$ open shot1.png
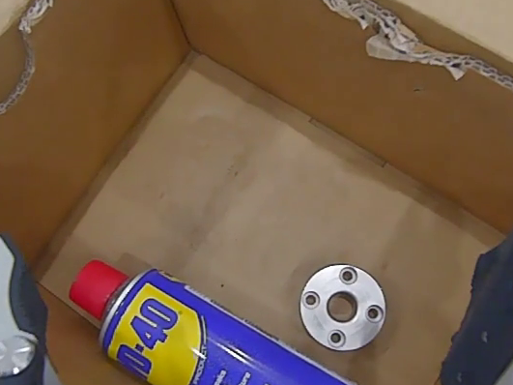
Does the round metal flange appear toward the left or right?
Right.
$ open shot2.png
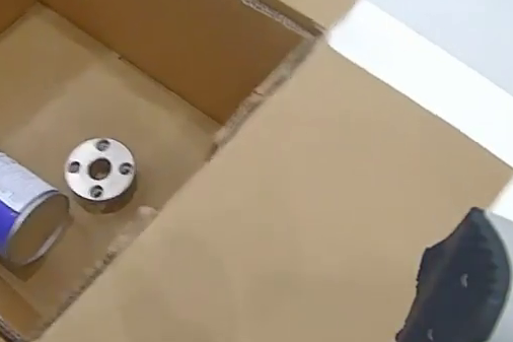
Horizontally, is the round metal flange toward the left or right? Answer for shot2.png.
Left.
